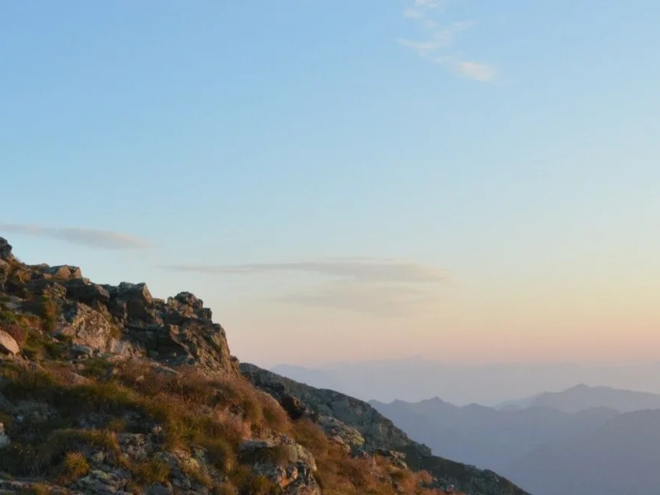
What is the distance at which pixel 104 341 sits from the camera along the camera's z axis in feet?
82.2

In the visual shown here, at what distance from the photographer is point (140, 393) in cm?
1858

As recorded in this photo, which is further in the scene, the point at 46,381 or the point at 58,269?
the point at 58,269

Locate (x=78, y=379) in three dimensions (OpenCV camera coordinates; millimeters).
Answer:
(-5201, 2750, 18355)

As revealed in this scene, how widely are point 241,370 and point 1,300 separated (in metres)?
9.66

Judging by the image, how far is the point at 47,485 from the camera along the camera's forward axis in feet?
45.7

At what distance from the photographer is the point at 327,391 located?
157 feet

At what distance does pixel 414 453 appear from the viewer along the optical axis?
52455 mm

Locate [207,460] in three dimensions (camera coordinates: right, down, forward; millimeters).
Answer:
(-2286, 3998, 16883)

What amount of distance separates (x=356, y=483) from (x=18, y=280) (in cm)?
1186

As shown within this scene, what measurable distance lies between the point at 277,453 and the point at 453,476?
3560 centimetres

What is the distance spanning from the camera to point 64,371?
61.9ft

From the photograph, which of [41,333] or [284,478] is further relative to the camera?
[41,333]

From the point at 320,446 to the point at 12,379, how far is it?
26.8 feet

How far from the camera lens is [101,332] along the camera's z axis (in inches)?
991

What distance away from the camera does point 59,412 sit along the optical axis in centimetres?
1695

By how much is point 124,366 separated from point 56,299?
6253mm

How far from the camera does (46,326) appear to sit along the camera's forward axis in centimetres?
2326

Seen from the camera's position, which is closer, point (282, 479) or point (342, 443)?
point (282, 479)

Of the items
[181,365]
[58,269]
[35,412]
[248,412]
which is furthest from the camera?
[58,269]

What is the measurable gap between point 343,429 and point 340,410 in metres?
17.8

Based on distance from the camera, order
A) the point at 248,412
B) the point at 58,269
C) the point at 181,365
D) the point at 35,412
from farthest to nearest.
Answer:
the point at 58,269
the point at 181,365
the point at 248,412
the point at 35,412

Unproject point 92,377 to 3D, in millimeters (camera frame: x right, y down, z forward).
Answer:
(-5180, 2847, 19388)
